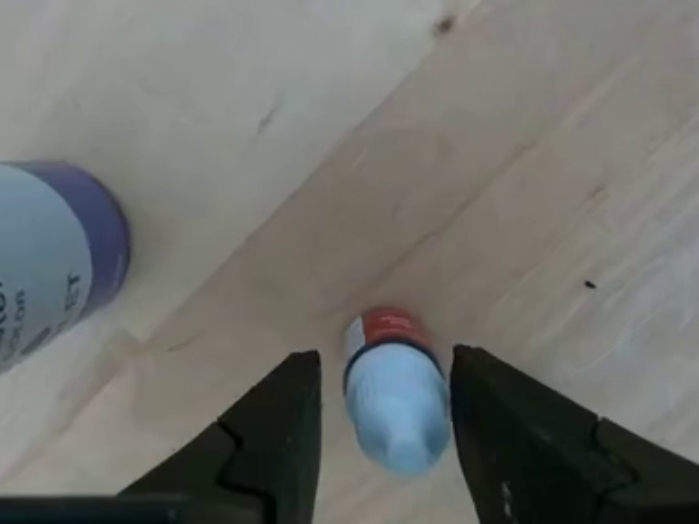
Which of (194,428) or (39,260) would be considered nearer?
(39,260)

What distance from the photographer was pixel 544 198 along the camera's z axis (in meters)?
0.123

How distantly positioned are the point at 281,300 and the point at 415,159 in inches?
1.60

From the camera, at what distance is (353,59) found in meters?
0.117

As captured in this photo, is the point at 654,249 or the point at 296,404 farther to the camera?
the point at 654,249

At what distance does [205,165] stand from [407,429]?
0.221ft

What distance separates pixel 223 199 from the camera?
0.402 ft

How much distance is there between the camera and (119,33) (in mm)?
118

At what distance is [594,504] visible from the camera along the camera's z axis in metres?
0.059

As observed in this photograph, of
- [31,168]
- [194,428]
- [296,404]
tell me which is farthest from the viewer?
[194,428]

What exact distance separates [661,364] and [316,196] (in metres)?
0.083

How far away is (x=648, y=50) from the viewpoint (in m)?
0.118

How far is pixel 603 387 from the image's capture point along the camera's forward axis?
0.432 feet

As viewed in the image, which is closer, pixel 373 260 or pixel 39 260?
pixel 39 260

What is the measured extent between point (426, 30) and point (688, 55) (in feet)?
0.172

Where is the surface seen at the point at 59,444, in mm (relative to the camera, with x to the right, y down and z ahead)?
(-67, 42, 133)

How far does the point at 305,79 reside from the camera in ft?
0.388

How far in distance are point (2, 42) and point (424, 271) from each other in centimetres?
10.0

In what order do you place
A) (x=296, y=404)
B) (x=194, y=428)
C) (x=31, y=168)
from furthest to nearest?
(x=194, y=428)
(x=31, y=168)
(x=296, y=404)

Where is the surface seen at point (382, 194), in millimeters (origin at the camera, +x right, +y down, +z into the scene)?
(7, -14, 123)

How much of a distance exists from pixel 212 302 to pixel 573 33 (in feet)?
0.301

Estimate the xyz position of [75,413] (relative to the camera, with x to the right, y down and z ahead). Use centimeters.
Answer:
(-6.2, 3.4, 13.1)

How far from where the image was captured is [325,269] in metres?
0.126
